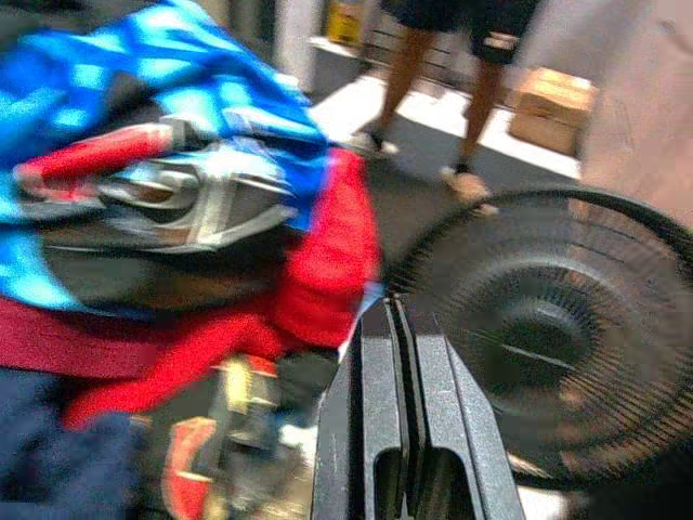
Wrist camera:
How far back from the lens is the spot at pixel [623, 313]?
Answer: 42.2cm
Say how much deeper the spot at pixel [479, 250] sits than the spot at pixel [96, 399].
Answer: 21.7cm
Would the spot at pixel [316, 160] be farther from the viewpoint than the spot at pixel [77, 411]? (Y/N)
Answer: Y
